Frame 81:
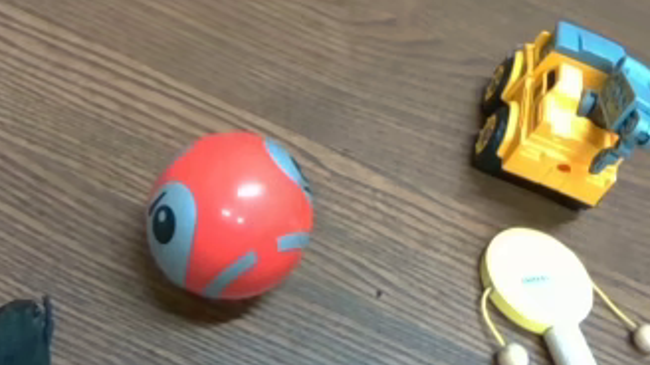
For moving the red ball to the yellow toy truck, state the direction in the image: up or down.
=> Up
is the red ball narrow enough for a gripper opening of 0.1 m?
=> Yes
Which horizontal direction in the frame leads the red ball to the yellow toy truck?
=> Right
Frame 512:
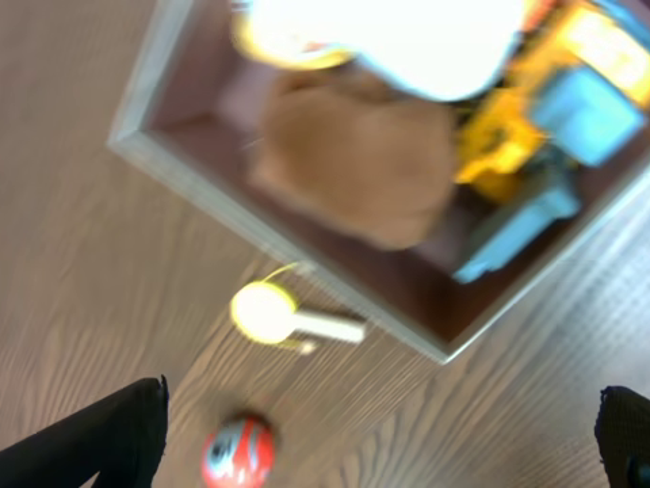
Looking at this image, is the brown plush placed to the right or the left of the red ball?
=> Right
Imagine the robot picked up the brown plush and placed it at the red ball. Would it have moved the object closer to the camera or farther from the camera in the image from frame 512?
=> Farther
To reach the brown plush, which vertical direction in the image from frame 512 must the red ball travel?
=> Up
